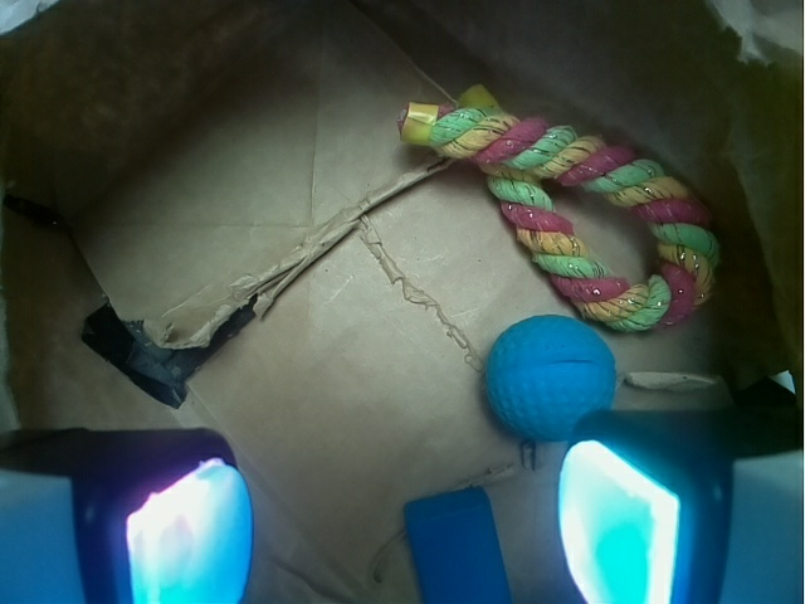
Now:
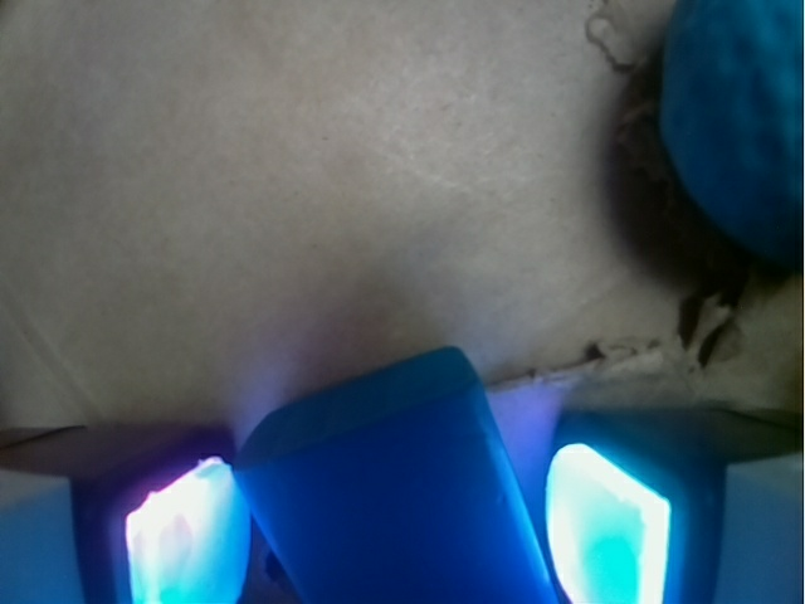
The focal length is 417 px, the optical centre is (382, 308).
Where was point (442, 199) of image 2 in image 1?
[425, 420]
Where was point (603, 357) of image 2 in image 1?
[490, 473]
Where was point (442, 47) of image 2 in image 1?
[418, 368]
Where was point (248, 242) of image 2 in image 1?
[356, 442]
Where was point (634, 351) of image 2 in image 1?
[502, 469]
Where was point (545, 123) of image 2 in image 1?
[457, 390]
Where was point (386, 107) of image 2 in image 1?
[402, 391]
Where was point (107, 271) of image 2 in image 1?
[299, 458]
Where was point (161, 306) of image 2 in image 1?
[322, 470]
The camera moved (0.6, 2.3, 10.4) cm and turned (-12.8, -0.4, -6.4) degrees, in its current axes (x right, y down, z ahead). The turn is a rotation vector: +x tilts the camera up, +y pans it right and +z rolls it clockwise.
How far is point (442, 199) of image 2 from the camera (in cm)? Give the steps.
In image 1: (425, 420)
Lens distortion: small
Without the rotation = (425, 420) rotated by (12.8, 0.4, 6.4) degrees = (419, 329)
Parallax in y = 329 - 199 = 130 px
Pixels from centre = 329 - 308 = 21 px
Depth = (focal length · move down - pixels from centre · move ahead) / parallax = (417 · 2.3 - 21 · 10.4) / 130 = (959.1 - 218.4) / 130 = 740.7 / 130 = 5.7 cm
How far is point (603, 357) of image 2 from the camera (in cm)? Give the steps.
In image 1: (490, 473)
Lens distortion: small
Without the rotation = (490, 473) rotated by (12.8, 0.4, 6.4) degrees = (473, 383)
Parallax in x = 473 - 603 = -130 px
Pixels from centre = 473 - 382 = 91 px
Depth = (focal length · move right - pixels from centre · move ahead) / parallax = (417 · 0.6 - 91 · 10.4) / (-130) = (250.2 - 946.4) / (-130) = -696.2 / (-130) = 5.4 cm
